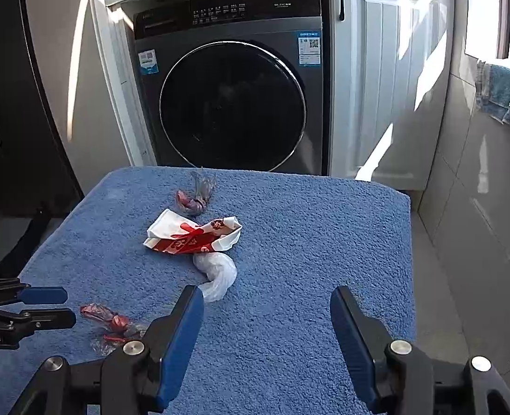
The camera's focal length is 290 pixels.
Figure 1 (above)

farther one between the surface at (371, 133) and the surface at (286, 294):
surface at (371, 133)
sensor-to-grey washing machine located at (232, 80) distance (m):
0.804
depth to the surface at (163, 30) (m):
0.737
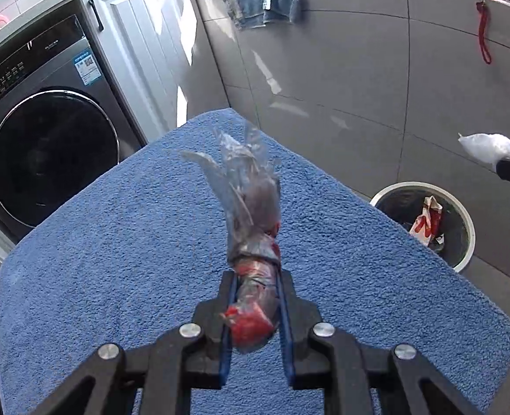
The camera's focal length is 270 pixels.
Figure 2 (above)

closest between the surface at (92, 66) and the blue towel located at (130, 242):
blue towel located at (130, 242)
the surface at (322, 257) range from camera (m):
0.252
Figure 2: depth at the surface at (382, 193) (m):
0.540
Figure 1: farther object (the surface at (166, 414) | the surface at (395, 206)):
surface at (395, 206)
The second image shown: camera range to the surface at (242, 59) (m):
0.878
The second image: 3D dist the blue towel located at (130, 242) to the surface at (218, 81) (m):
0.923
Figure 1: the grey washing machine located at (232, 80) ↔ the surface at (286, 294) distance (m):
0.695
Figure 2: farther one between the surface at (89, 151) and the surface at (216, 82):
surface at (216, 82)
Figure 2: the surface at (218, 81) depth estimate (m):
1.044
